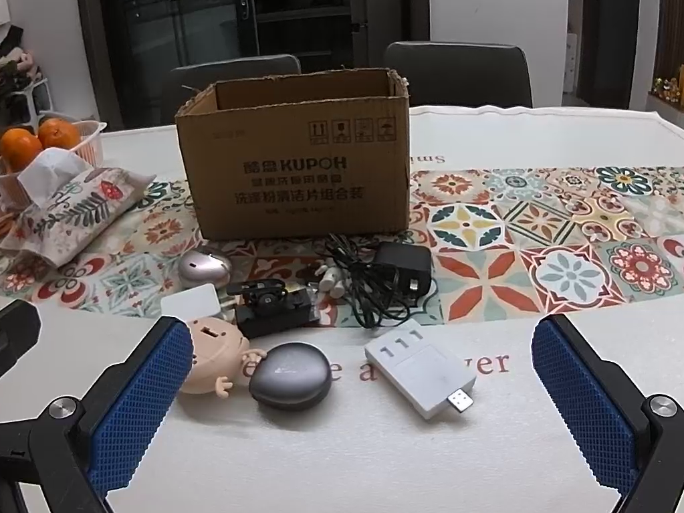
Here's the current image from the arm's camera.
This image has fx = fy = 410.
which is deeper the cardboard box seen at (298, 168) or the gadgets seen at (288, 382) Of the cardboard box seen at (298, 168) and the gadgets seen at (288, 382), the one with the larger depth is the cardboard box.
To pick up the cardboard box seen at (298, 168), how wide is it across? The cardboard box seen at (298, 168) has a width of 8.8in.
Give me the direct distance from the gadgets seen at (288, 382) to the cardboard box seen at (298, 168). Taking depth into account, the gadgets seen at (288, 382) and the cardboard box seen at (298, 168) are 8.2in apart.
